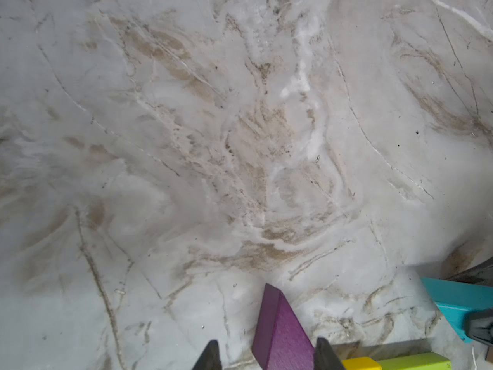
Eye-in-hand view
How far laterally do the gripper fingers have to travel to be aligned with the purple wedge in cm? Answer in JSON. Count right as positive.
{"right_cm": 0.7}
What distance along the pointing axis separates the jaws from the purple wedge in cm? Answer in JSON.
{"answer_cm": 3.4}
